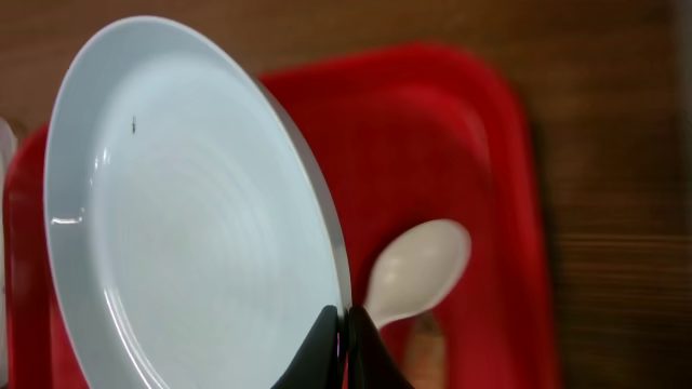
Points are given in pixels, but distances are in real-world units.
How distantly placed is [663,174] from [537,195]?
0.050 metres

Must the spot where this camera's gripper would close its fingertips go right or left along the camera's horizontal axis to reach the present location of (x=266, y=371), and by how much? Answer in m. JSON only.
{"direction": "left", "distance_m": 0.027}

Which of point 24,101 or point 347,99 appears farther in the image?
point 24,101

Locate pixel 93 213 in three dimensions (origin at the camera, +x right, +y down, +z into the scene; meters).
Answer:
(-0.118, 0.009, 0.165)

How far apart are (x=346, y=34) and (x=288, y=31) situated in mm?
34

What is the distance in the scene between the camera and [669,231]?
0.483ft

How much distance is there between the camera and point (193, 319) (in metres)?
0.144

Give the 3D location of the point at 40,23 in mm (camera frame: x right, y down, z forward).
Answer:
(-206, -116, 237)

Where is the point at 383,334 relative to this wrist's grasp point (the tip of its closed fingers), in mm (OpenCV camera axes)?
(20, 33, 74)

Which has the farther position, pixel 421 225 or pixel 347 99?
pixel 347 99

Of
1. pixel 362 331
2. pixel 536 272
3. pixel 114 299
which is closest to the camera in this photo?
pixel 362 331

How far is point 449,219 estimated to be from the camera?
0.166m

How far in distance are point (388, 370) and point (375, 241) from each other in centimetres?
11.4

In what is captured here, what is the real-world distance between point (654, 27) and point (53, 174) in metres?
0.274

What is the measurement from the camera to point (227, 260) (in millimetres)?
132

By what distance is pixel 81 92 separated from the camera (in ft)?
0.467

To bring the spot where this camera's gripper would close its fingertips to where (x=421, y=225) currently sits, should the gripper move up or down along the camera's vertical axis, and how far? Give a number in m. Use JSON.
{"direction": "up", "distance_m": 0.020}

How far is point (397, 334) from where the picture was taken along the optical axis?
0.547 ft

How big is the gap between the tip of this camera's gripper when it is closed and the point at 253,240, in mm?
47

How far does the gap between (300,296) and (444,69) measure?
0.388ft

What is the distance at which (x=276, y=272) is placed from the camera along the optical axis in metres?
0.121

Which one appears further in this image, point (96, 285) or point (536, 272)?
point (96, 285)

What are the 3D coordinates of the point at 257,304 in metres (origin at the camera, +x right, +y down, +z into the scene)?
(-0.031, 0.040, 0.127)

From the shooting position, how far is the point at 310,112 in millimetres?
186

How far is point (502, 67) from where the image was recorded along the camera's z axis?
6.52 inches

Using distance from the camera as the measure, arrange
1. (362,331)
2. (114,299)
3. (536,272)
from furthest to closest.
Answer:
(114,299) → (536,272) → (362,331)

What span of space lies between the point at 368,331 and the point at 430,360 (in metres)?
0.092
